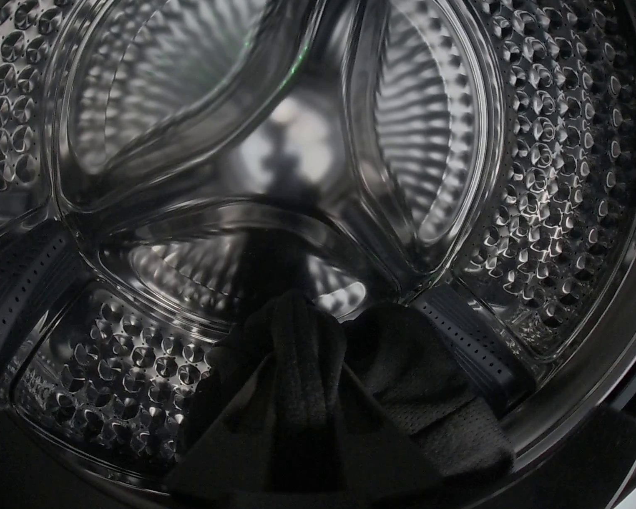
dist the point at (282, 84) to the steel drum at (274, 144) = 44 mm
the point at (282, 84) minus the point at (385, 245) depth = -120 mm
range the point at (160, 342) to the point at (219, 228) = 157 mm
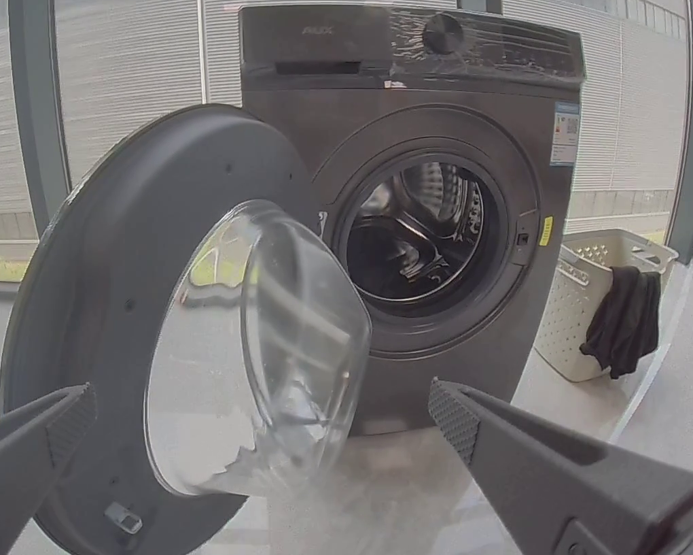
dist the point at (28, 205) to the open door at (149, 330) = 1296 mm
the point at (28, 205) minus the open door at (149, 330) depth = 740 mm
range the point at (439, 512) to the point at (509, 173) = 630 mm
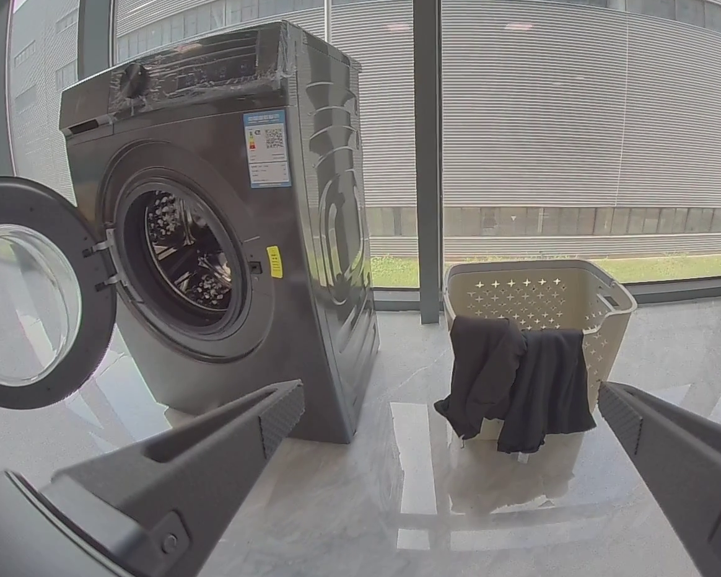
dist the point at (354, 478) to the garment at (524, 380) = 422 mm
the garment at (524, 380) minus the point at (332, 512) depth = -95 mm
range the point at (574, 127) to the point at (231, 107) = 1000 mm
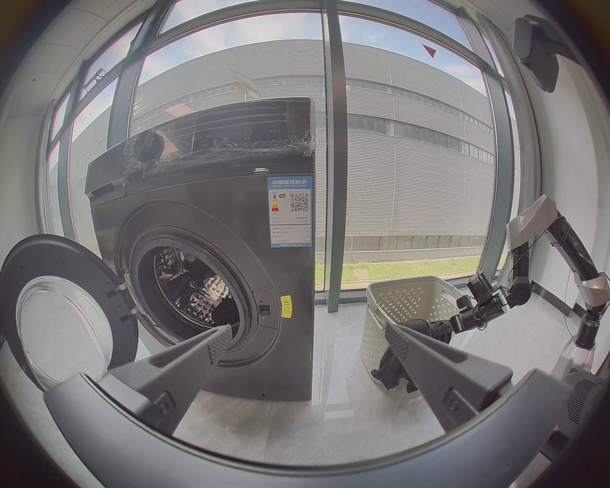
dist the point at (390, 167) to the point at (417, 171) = 194 mm
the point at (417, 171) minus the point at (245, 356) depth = 468 mm
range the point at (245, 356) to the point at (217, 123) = 498 mm
